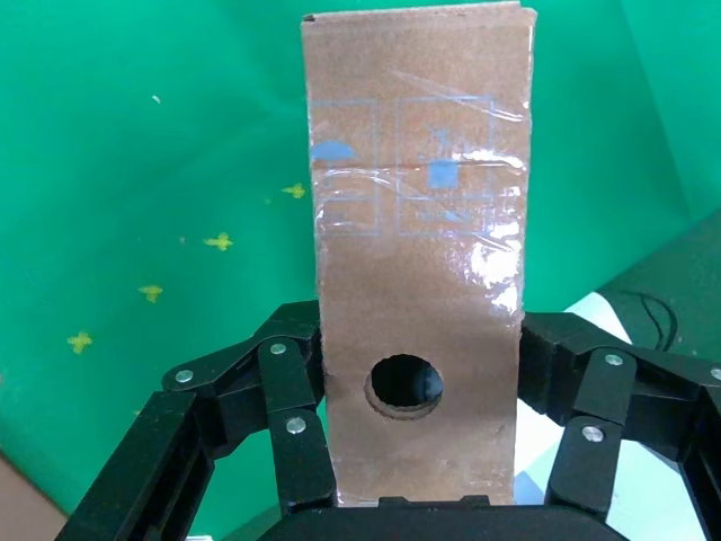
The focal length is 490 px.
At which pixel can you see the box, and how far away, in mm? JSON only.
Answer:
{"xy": [419, 259], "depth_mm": 125}

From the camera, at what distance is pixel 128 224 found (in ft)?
1.069

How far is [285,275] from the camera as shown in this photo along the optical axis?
1.183ft

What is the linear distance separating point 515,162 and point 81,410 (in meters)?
0.350

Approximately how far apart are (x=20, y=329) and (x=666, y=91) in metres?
0.507

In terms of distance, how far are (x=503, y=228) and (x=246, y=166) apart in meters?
0.249

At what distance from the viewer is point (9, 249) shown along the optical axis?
312 millimetres

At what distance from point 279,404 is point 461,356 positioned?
2.01 inches

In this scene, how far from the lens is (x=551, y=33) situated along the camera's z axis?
13.82 inches

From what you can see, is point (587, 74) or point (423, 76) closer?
point (423, 76)

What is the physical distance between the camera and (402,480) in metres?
0.137

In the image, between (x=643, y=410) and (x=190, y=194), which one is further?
(x=190, y=194)

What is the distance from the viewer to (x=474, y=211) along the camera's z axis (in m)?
0.121

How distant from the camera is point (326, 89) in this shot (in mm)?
119

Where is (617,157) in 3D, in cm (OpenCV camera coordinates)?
(20.9, -9.2, 39.1)

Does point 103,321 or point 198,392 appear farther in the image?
point 103,321

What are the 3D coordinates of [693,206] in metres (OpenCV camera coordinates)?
(0.295, -0.056, 0.423)

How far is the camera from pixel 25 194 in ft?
1.005
